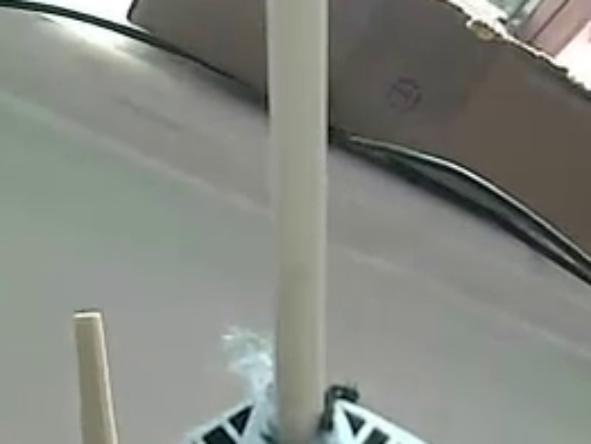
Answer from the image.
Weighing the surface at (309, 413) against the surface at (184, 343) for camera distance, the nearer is the surface at (309, 413).
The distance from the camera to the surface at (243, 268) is 34.6 cm.
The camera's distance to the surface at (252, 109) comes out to 30.7 cm.
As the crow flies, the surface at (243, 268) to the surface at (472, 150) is 8.6 cm.
